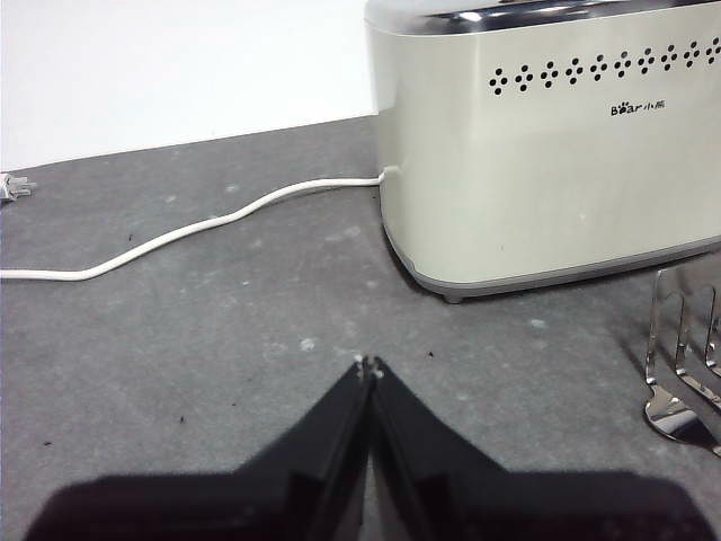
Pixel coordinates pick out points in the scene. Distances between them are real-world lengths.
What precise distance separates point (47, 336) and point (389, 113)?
28.1cm

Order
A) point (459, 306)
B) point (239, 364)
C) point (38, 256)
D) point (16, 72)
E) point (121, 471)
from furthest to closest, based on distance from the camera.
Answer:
point (16, 72), point (38, 256), point (459, 306), point (239, 364), point (121, 471)

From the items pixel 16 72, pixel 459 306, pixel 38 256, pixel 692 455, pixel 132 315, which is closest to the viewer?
pixel 692 455

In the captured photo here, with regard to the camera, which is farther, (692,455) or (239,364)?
(239,364)

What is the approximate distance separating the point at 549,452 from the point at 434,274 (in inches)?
4.99

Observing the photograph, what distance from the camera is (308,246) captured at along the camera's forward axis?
1.422ft

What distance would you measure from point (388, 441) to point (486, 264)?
0.770ft

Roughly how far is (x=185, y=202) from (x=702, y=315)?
46.3cm

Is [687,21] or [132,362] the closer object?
[687,21]

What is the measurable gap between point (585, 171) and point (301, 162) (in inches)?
14.86

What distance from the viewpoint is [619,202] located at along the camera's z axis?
0.304 meters

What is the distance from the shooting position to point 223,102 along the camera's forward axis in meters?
0.701

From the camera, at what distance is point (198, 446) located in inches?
10.52

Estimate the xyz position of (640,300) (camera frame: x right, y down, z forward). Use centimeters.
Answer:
(17.5, 1.9, 33.1)

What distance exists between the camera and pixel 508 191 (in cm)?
28.8

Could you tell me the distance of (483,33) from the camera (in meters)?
0.242

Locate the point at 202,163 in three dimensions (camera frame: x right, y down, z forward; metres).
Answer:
(-0.204, -0.131, 0.627)

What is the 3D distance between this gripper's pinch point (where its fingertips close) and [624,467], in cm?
16.7

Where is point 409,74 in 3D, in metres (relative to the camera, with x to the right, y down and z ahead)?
(0.021, -0.105, 0.273)

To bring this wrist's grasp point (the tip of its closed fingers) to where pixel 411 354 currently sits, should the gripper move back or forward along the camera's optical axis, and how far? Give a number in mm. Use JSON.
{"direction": "forward", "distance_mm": 176}

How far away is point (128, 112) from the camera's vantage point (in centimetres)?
68.0

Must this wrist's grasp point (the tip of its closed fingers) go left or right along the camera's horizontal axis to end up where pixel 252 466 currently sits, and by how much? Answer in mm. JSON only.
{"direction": "left", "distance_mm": 19}

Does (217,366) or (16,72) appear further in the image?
(16,72)

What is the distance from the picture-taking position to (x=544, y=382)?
281mm

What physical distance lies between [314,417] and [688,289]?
0.240 metres

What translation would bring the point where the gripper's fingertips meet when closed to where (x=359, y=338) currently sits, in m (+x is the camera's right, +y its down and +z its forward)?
(-0.006, 0.016, 0.193)

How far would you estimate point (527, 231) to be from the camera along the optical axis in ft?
1.000
